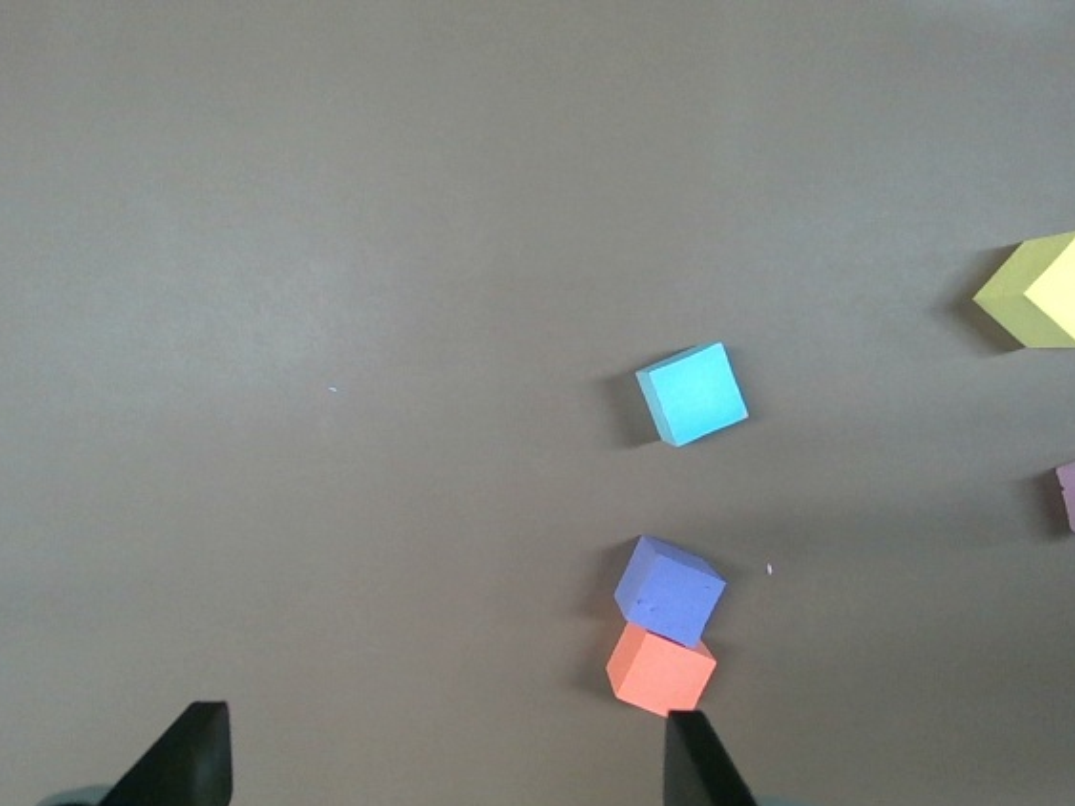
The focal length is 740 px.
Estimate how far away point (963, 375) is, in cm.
61.4
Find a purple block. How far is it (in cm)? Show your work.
Pixel: (669, 591)
Opposite edges: (624, 571), (711, 611)
Apparent span = √((711 − 624)² + (611 − 571)²) = 96 px
Actual span ≈ 7.6 cm
Depth = focal length × actual span / apparent span = 740 × 7.6 / 96 = 58.6 cm
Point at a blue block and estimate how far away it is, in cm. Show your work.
Pixel: (694, 400)
Opposite edges: (649, 411), (733, 379)
Apparent span = √((733 − 649)² + (411 − 379)²) = 90 px
Actual span ≈ 6.6 cm
Depth = focal length × actual span / apparent span = 740 × 6.6 / 90 = 54.3 cm
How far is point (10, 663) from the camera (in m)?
0.646
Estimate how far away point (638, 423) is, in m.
0.619
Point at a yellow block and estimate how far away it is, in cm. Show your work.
Pixel: (1043, 295)
Opposite edges: (1036, 239), (1036, 346)
Apparent span = 346 − 239 = 107 px
Actual span ≈ 8.3 cm
Depth = focal length × actual span / apparent span = 740 × 8.3 / 107 = 57.4 cm
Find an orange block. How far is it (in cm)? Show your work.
Pixel: (661, 677)
Opposite edges: (614, 653), (703, 687)
Apparent span = √((703 − 614)² + (687 − 653)²) = 95 px
Actual span ≈ 7.6 cm
Depth = focal length × actual span / apparent span = 740 × 7.6 / 95 = 59.2 cm
